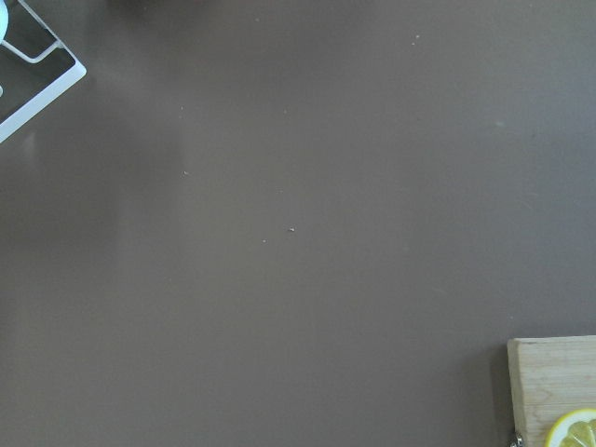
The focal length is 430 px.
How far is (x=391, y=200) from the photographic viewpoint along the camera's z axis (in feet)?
1.042

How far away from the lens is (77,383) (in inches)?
11.60

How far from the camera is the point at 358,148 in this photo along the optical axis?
0.325 meters

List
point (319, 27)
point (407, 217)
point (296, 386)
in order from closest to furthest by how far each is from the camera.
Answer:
point (296, 386) < point (407, 217) < point (319, 27)

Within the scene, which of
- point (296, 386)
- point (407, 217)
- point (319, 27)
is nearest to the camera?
point (296, 386)

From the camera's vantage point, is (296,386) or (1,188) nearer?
(296,386)

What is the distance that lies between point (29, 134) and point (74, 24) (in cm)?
9.6

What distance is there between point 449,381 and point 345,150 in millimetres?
179

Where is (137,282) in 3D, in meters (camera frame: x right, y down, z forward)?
(-0.114, 0.040, 0.307)

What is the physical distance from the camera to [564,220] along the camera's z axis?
315mm

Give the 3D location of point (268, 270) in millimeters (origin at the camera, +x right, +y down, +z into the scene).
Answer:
(-21, 32, 309)

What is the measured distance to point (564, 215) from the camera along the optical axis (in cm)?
31.5

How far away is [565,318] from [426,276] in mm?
101

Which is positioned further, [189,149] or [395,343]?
[189,149]

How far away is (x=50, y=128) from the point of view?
0.328 m

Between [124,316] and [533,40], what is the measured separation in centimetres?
37.3

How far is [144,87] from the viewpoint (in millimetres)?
334

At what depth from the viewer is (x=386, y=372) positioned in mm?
296

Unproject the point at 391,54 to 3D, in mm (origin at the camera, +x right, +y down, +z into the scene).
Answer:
(73, -134, 338)

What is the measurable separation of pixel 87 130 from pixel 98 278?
113 mm

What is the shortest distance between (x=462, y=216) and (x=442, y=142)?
0.191ft

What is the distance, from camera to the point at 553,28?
13.48 inches

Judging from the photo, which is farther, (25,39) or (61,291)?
(25,39)
